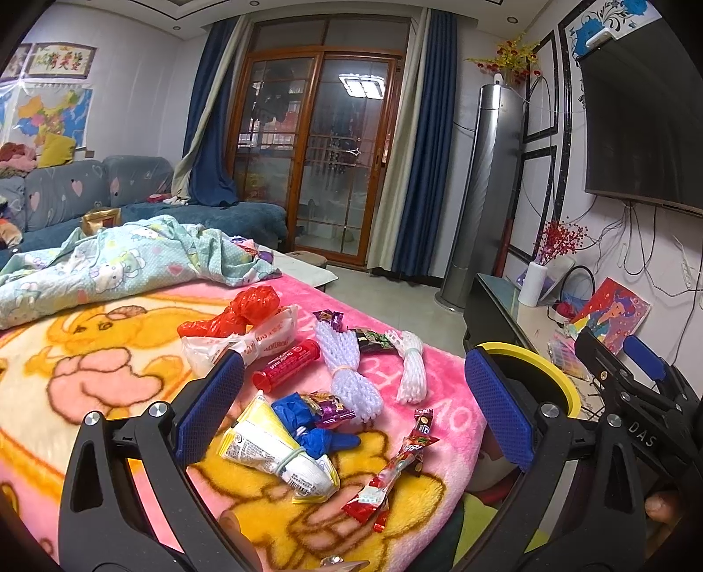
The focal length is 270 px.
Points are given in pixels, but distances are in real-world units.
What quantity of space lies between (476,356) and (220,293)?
0.479m

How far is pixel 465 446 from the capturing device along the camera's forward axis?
0.764 ft

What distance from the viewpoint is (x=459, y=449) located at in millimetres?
228

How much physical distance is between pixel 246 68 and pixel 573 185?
3.092 m

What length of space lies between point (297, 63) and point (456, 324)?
281.0 cm

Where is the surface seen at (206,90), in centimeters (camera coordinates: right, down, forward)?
(-142.6, -186.8, 189.4)

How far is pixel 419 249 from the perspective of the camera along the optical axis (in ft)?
7.133

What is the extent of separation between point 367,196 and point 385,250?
1.823 ft

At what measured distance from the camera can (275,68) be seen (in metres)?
2.104

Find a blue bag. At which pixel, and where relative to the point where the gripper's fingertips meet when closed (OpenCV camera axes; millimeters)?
(308,427), offset (-38, 98, 87)

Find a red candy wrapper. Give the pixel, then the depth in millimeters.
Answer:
(396, 466), 183 millimeters

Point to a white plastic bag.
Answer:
(269,339)

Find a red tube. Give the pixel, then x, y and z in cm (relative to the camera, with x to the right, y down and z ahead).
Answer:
[285, 364], at (-7.2, 9.4, 28.4)

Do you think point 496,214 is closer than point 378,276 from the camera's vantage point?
Yes

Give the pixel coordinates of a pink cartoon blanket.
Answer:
(88, 352)

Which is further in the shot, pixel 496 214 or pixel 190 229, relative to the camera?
pixel 496 214

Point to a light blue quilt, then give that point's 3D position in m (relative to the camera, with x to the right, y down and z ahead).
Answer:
(123, 264), at (-0.434, -0.030, 0.382)

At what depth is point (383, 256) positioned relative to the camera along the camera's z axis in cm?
226.3

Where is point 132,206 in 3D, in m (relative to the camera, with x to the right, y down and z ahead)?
(-1.968, -0.667, 1.781)

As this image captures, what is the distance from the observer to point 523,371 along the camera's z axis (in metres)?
0.508

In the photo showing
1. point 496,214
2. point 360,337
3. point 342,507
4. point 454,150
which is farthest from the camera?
point 454,150

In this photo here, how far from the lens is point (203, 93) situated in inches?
75.19

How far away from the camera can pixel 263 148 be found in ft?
8.004
